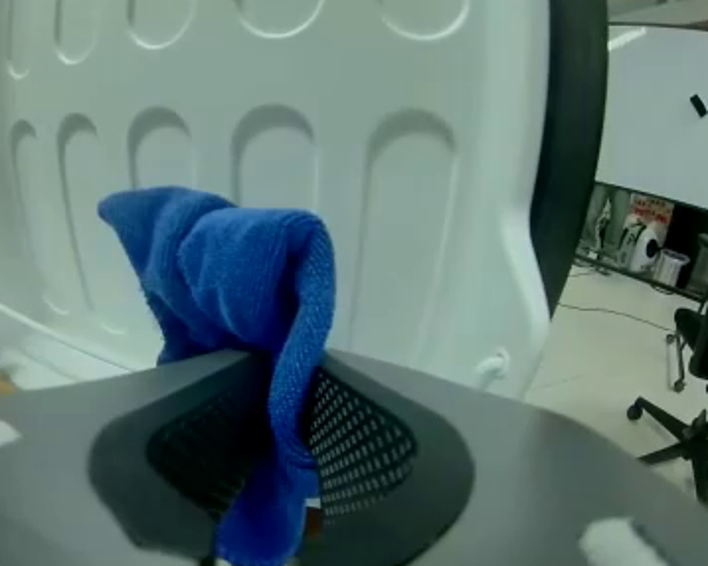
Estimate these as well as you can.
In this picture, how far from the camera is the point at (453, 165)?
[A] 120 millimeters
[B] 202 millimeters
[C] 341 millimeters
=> [A] 120 millimeters
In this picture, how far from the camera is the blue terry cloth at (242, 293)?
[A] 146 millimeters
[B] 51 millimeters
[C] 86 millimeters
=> [C] 86 millimeters
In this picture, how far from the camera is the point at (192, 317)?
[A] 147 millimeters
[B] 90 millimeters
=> [B] 90 millimeters
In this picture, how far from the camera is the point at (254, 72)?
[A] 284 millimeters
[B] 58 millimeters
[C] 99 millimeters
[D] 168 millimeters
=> [C] 99 millimeters
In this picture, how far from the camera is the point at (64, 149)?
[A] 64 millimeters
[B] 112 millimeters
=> [B] 112 millimeters
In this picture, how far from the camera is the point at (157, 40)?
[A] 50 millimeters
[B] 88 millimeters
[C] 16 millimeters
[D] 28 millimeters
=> [B] 88 millimeters
